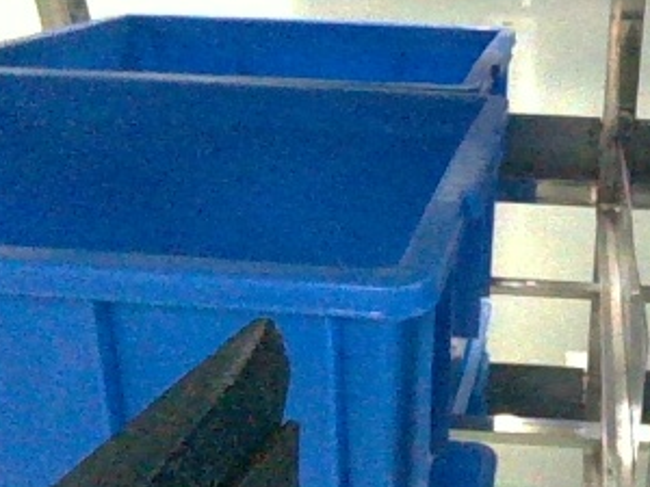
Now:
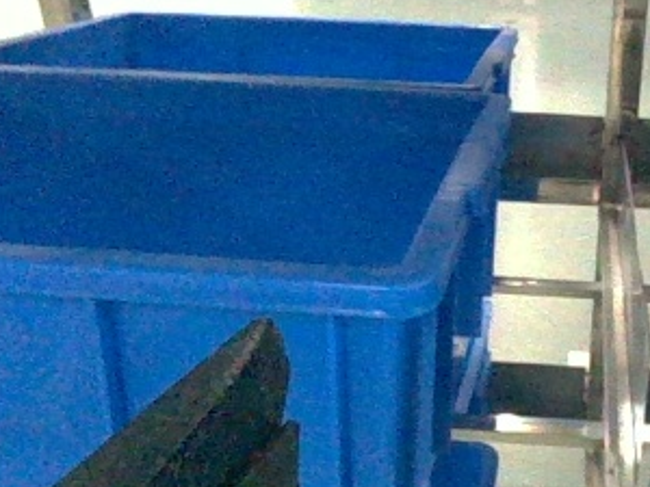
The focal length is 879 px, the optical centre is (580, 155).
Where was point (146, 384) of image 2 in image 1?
[145, 384]
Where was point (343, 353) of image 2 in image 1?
[341, 354]
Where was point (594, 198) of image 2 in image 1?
[592, 198]
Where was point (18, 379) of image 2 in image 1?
[16, 381]
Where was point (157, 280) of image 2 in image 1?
[154, 281]
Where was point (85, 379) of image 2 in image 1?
[83, 381]
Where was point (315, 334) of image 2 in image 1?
[313, 335]
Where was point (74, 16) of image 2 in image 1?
[72, 18]
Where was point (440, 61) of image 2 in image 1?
[438, 63]
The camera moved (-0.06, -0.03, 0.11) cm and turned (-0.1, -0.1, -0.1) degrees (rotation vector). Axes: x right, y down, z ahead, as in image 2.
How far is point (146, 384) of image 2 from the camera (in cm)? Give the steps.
Same point in image 1: (145, 384)
Lens distortion: small
Without the rotation = (145, 384) rotated by (0.1, 0.1, 0.1) degrees = (147, 381)
Shift in y = 381 - 384 = -3 px, too small to triangulate
Depth: about 37.1 cm
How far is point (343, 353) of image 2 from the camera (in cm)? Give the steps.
Same point in image 1: (341, 354)
Lens distortion: small
Without the rotation = (341, 354) rotated by (0.1, 0.1, 0.1) degrees = (342, 352)
Shift in x = 342 - 343 = -1 px, too small to triangulate
Depth: about 36.1 cm
